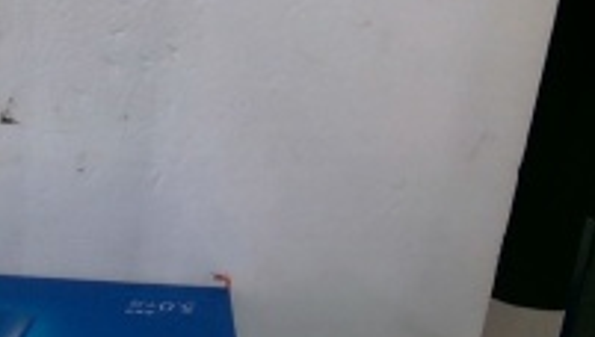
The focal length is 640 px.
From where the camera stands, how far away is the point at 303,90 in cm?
32.0

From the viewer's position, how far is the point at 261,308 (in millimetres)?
340

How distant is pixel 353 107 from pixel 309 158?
0.106 feet

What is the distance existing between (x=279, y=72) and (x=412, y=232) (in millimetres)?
109

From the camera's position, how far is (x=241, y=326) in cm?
34.1

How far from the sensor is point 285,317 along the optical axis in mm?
344

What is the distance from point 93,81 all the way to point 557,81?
0.271 metres

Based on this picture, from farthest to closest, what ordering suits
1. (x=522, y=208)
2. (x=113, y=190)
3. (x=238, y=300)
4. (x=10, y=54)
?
1. (x=522, y=208)
2. (x=238, y=300)
3. (x=113, y=190)
4. (x=10, y=54)

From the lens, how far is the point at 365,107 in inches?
12.87

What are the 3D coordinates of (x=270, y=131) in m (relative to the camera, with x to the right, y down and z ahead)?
(-0.014, -0.018, 0.321)

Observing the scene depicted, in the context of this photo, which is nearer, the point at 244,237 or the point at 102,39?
the point at 102,39

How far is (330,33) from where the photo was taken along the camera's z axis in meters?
0.316

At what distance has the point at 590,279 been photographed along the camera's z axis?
0.101 metres

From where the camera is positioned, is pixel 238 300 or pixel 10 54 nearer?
pixel 10 54

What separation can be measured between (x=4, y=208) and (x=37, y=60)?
0.075 metres

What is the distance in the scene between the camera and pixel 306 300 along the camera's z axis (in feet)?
1.128

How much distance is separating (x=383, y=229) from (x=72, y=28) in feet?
0.602

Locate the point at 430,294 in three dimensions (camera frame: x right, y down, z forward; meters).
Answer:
(0.070, 0.068, 0.355)

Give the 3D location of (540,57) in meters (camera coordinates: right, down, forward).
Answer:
(0.115, -0.052, 0.337)

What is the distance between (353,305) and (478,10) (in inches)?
6.25

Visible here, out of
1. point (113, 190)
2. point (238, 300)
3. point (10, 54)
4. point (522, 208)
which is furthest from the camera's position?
point (522, 208)

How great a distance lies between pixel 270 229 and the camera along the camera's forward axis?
0.332 meters

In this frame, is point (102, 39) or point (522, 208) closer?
point (102, 39)
